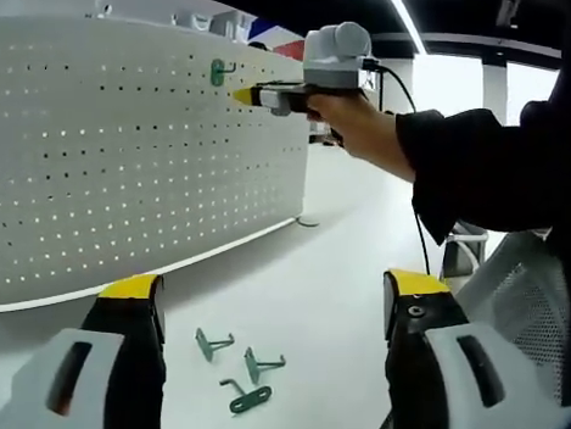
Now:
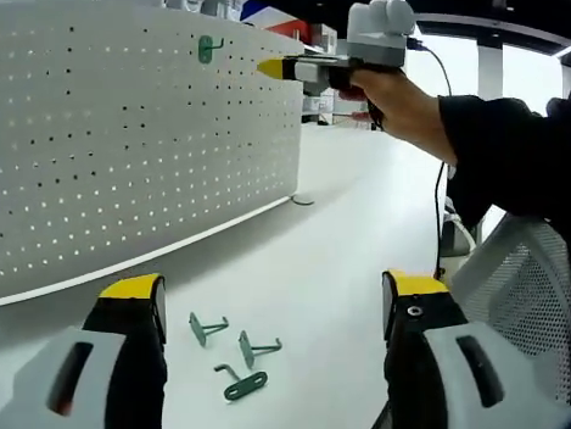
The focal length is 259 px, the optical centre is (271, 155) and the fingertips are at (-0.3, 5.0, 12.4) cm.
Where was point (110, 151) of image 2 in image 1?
[121, 169]
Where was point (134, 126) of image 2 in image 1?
[146, 145]
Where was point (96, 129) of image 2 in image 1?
[109, 147]
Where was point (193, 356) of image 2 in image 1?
[199, 370]
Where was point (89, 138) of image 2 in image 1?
[102, 155]
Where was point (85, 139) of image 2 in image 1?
[98, 156]
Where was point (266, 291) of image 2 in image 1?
[271, 310]
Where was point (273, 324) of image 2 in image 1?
[278, 342]
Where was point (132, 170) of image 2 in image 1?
[142, 188]
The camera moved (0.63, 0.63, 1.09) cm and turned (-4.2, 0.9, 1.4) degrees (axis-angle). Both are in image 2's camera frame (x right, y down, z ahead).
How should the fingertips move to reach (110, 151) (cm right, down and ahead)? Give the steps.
In image 1: (121, 169)
Lens distortion: too large to triangulate
Depth by eye: about 28.5 cm
Right of the camera: about -20.7 cm
Down from the camera: about -0.5 cm
Offset = (right, down, depth) - fingertips = (-20.7, -0.5, 28.5) - (-0.3, 5.0, 12.4) = (-20.4, -5.5, 16.1) cm
Is that point where the fingertips would close? no
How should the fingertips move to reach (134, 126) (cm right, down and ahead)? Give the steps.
In image 1: (146, 145)
Lens distortion: too large to triangulate
Depth by eye: about 30.5 cm
Right of the camera: about -18.1 cm
Down from the camera: about -3.9 cm
Offset = (right, down, depth) - fingertips = (-18.1, -3.9, 30.5) - (-0.3, 5.0, 12.4) = (-17.8, -8.9, 18.1) cm
Is that point where the fingertips would close? no
